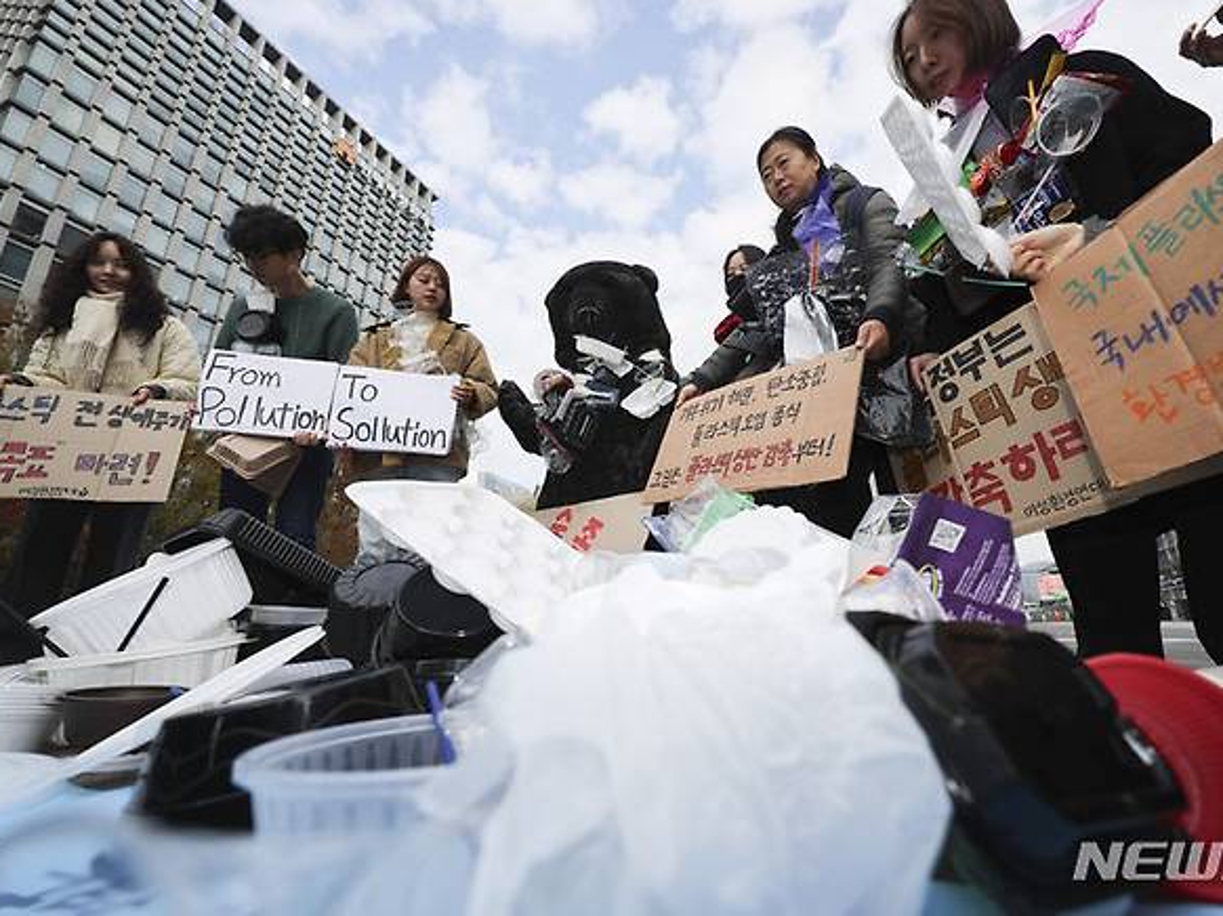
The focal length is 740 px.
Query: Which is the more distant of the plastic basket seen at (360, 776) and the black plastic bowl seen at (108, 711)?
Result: black plastic bowl
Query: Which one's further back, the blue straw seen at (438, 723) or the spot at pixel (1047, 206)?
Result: spot at pixel (1047, 206)
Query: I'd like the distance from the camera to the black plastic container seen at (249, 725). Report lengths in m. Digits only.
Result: 0.454
